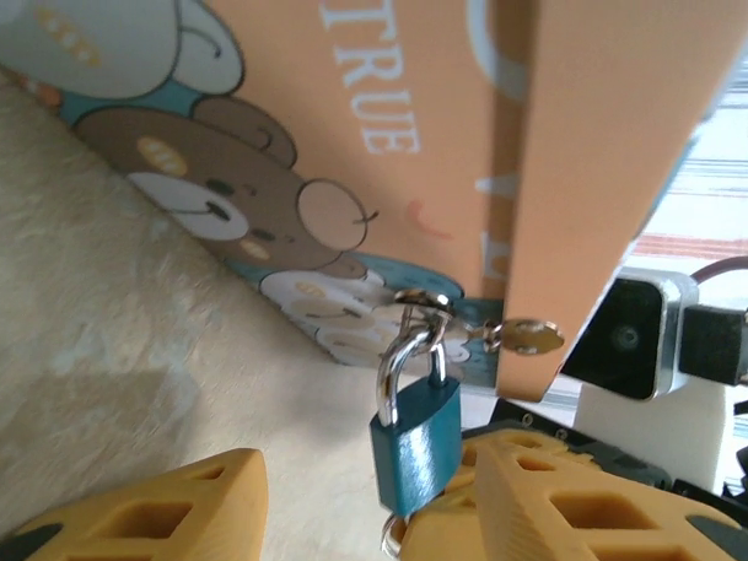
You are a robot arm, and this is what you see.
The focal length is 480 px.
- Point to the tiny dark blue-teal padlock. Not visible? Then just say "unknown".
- x=416, y=448
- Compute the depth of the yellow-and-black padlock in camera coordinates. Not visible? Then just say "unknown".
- unknown
